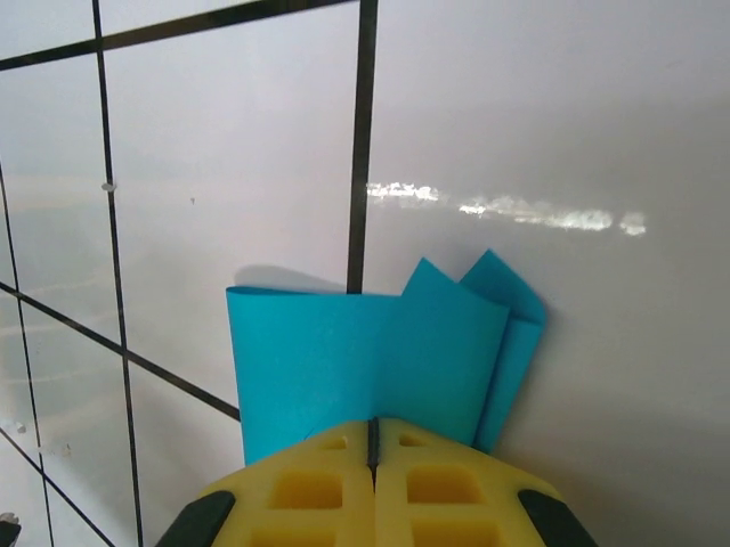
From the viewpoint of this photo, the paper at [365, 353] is 9 centimetres away.
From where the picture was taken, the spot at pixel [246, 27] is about 10 centimetres away.
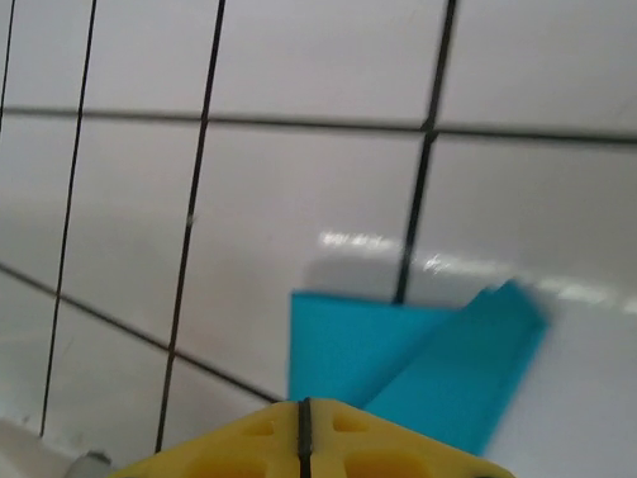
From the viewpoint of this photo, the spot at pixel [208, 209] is 20 centimetres away.
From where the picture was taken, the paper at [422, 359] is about 15 centimetres away.
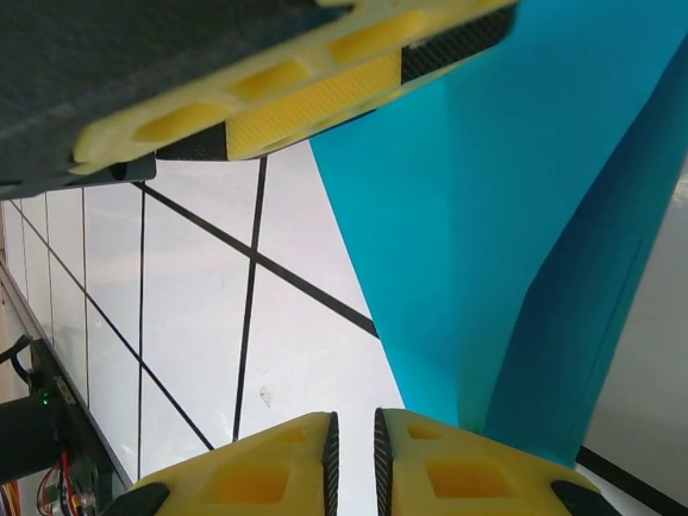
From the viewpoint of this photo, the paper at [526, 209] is 9 centimetres away.
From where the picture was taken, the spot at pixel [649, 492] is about 8 centimetres away.
